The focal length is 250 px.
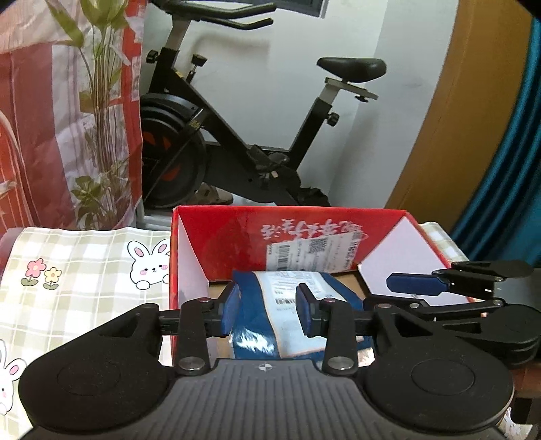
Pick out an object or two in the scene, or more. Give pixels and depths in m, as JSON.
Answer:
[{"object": "red box", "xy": [290, 237], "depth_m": 0.295}, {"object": "checked bench cloth", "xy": [84, 270], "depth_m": 0.291}]

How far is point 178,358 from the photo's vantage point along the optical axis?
0.06 metres

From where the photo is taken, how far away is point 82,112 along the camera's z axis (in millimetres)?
424

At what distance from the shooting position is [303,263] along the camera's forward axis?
331 millimetres

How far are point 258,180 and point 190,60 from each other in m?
0.57

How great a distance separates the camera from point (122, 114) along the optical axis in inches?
23.75

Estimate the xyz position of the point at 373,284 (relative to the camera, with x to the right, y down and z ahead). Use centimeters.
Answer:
(15.5, 8.0, 33.9)

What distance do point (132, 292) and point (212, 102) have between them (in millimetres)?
1017

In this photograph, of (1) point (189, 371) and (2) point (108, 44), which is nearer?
(1) point (189, 371)

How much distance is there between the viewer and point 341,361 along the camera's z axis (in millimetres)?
61

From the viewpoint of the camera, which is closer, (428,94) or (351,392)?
(351,392)

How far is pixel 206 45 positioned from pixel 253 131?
48.2 centimetres

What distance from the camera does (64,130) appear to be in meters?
0.38

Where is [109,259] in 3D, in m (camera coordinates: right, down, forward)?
(-0.231, 0.043, 0.320)

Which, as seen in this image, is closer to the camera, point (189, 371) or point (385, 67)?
point (189, 371)

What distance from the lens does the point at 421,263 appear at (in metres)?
0.29

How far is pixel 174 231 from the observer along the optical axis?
0.707ft

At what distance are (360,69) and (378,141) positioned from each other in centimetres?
32.5
